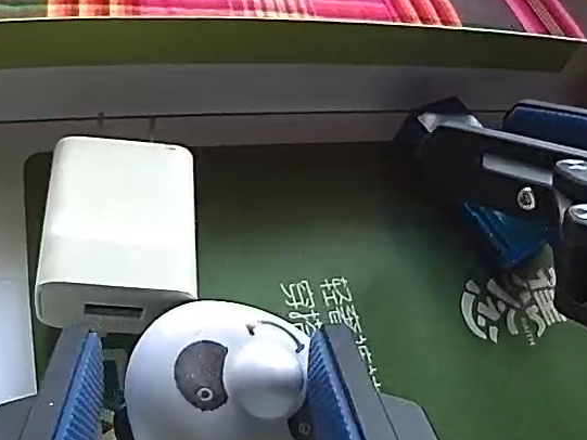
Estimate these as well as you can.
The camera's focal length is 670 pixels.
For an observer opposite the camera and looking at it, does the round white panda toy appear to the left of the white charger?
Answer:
Yes
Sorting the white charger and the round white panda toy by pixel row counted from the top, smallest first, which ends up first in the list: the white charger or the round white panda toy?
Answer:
The white charger
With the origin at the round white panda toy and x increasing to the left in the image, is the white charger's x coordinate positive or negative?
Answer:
Positive
